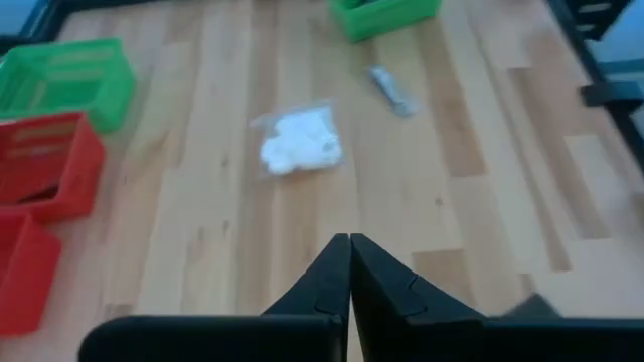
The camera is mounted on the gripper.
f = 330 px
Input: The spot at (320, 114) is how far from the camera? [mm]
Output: 359
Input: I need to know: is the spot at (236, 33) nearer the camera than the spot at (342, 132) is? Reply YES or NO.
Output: NO
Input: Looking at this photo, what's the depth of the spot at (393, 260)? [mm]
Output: 82
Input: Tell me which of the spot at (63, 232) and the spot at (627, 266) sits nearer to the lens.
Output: spot at (627, 266)
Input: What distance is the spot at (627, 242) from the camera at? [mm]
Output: 287
